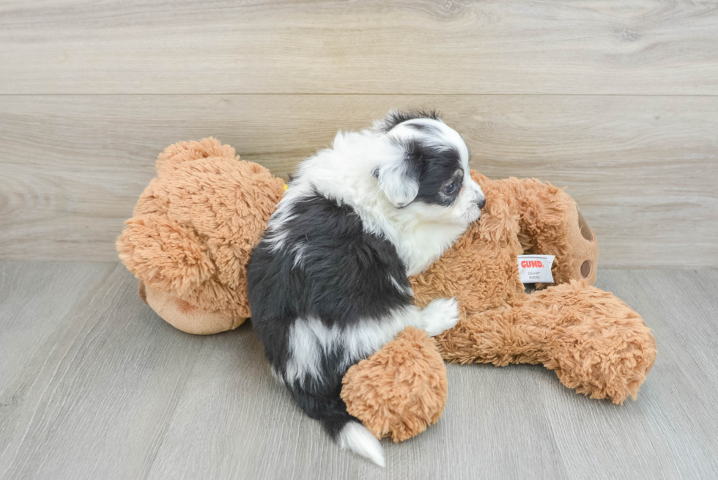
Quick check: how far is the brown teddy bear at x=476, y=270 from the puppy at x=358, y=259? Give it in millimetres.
Roughly 116 mm
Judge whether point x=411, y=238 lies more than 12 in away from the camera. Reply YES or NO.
YES
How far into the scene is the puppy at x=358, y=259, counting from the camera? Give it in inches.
Roughly 19.4 in
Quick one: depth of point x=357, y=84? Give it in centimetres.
Roughly 61.0 cm
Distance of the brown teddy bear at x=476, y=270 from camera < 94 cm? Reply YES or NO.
YES
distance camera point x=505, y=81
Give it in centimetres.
Roughly 60.6 cm
